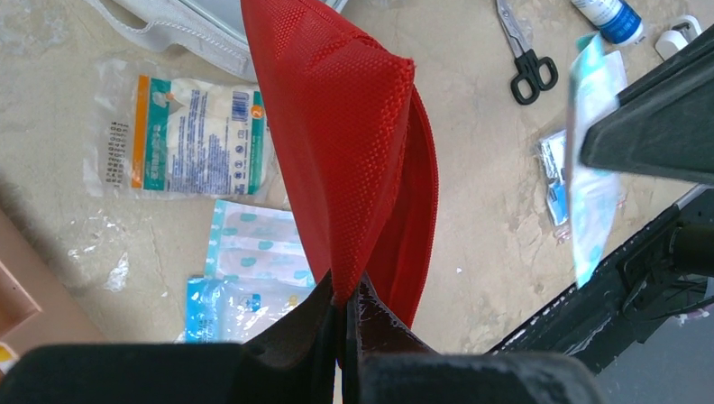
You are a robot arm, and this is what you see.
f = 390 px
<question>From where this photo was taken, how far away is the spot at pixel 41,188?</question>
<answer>26.9 cm</answer>
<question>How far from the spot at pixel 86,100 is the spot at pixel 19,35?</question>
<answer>5.3 cm</answer>
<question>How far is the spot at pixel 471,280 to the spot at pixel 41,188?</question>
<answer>36.3 cm</answer>
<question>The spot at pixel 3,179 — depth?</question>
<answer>26.2 cm</answer>
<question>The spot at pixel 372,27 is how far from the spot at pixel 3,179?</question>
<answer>29.5 cm</answer>
